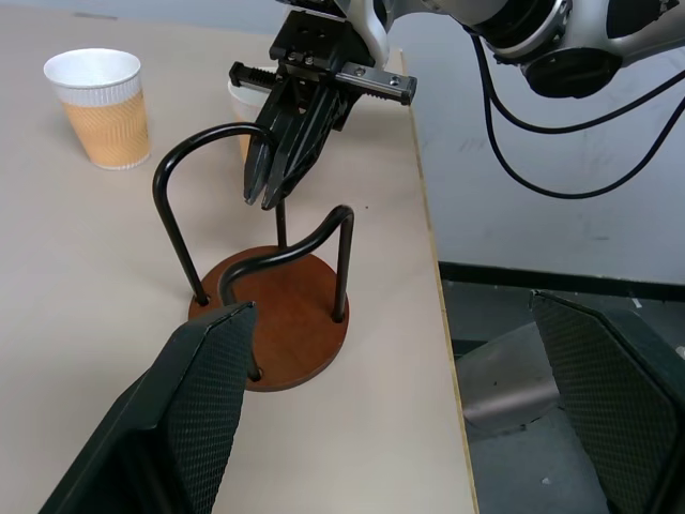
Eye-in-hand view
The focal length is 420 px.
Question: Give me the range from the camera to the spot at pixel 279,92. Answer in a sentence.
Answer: The distance between the lens and the spot at pixel 279,92 is 9.2 inches.

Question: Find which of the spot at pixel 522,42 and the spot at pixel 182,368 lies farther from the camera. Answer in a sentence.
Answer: Comparing the spot at pixel 522,42 with the spot at pixel 182,368, the object at greater depth is the spot at pixel 522,42.

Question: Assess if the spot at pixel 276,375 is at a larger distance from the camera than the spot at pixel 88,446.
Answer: Yes

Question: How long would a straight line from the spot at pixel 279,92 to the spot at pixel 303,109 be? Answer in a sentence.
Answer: The straight-line distance between the spot at pixel 279,92 and the spot at pixel 303,109 is 0.7 inches.

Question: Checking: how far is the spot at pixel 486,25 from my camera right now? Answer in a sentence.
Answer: The depth of the spot at pixel 486,25 is 11.4 inches.

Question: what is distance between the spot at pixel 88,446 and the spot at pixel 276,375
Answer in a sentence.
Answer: The vector from the spot at pixel 88,446 to the spot at pixel 276,375 has a length of 7.7 inches.

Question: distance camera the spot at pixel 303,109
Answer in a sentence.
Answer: Seen from the camera, the spot at pixel 303,109 lies at a depth of 9.7 inches.

